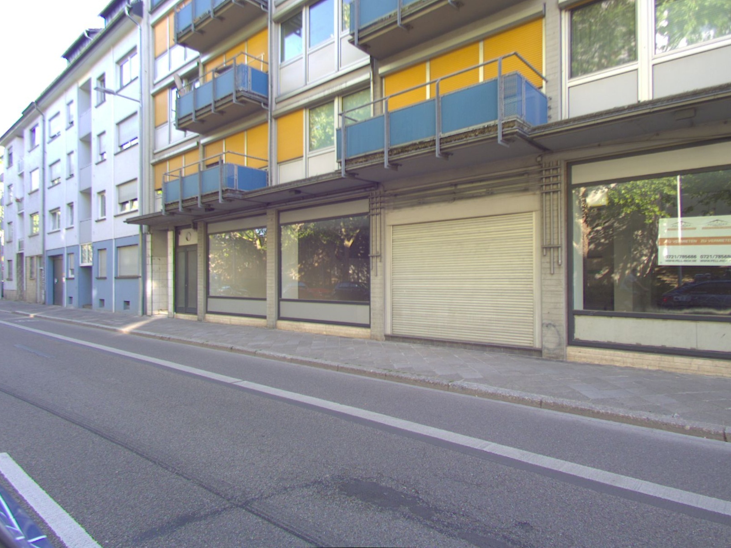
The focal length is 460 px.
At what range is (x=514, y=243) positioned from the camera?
335 inches

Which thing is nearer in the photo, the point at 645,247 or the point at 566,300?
the point at 566,300

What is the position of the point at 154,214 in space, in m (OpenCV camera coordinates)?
(-7.46, -2.07, 16.07)

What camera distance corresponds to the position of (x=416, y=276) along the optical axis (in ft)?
32.7

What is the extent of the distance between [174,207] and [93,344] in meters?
4.62

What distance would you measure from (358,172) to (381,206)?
1215 millimetres

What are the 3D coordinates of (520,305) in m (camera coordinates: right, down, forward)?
(2.85, 0.55, 8.41)

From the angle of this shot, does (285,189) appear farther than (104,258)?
No

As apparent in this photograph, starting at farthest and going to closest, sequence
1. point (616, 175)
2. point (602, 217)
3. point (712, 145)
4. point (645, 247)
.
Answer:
point (645, 247), point (602, 217), point (616, 175), point (712, 145)

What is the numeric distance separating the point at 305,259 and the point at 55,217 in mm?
19659

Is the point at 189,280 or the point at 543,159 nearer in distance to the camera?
the point at 543,159

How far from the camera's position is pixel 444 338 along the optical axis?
31.2 ft

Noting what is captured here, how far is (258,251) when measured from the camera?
57.1ft

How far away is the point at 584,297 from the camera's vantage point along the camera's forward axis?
8265 millimetres

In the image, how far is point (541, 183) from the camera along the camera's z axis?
8.02 m

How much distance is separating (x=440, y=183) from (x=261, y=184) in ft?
18.9

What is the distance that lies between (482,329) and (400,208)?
3.16 meters

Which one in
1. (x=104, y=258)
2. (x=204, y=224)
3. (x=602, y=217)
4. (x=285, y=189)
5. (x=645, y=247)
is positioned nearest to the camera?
(x=285, y=189)

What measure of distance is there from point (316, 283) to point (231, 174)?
8.10m

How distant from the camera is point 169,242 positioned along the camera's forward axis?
1723 cm

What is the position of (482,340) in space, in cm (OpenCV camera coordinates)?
(228, 127, 893)

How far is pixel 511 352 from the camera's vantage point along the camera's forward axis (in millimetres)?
8458

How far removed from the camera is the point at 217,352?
10.5m
